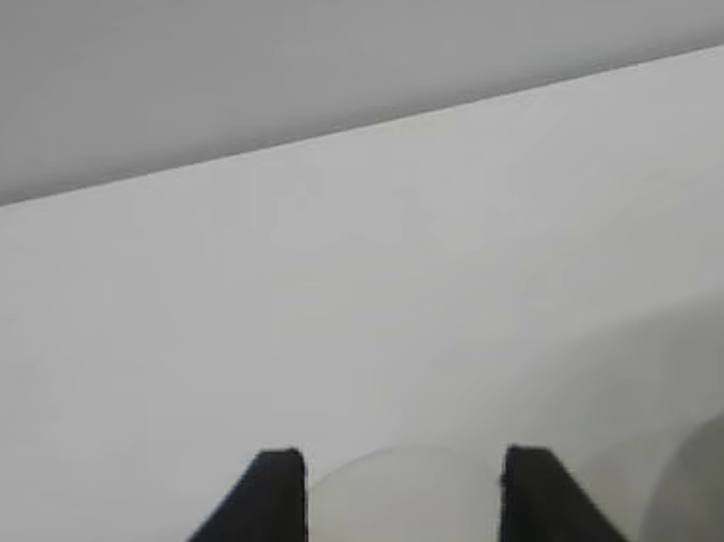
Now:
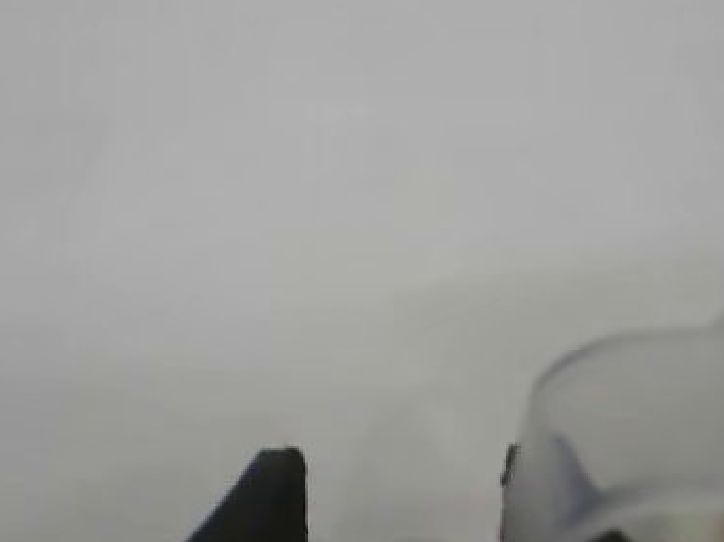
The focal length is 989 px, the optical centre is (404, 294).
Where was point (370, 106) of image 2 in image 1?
[125, 406]
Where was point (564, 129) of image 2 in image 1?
[259, 402]
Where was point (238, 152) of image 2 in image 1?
[33, 459]
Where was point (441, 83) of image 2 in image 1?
[174, 380]
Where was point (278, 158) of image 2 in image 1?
[63, 459]
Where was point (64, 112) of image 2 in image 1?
out of view
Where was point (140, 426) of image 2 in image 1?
out of view
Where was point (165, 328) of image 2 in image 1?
out of view
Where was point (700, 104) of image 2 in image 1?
[347, 369]
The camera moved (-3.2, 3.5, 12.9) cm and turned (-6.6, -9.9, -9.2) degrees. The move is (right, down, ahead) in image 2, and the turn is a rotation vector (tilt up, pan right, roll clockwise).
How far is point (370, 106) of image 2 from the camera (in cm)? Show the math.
In image 1: (125, 406)
Lens distortion: small
With the camera's turn undone = (125, 406) rotated by (6.6, 9.9, 9.2) degrees = (298, 259)
Shift in y = 259 - 106 = 153 px
Pixels from centre = 259 - 294 = -35 px
Depth = (focal length × move down - pixels from centre × move ahead) / shift = (989 × 3.5 - (-35) × 12.9) / 153 = (3461.5 - (-451.5)) / 153 = 3913 / 153 = 25.6 cm
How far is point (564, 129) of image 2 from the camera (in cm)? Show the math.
In image 1: (259, 402)
Lens distortion: small
With the camera's turn undone = (259, 402) rotated by (6.6, 9.9, 9.2) degrees = (425, 277)
Shift in y = 277 - 129 = 148 px
Pixels from centre = 277 - 294 = -17 px
Depth = (focal length × move down - pixels from centre × move ahead) / shift = (989 × 3.5 - (-17) × 12.9) / 148 = (3461.5 - (-219.3)) / 148 = 3680.8 / 148 = 24.9 cm
